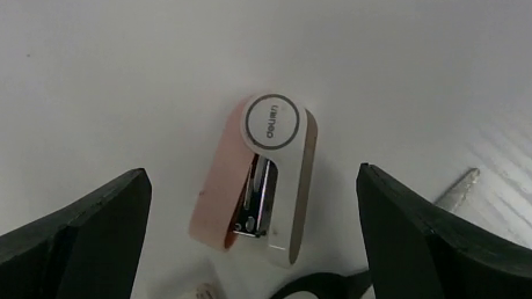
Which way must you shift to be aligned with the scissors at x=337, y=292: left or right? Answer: right
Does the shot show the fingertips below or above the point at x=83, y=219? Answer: above
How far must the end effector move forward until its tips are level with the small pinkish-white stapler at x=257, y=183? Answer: approximately 0.6 inches
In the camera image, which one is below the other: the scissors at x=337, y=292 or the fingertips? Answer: the scissors at x=337, y=292
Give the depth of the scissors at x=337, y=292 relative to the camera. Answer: approximately 7.1 inches
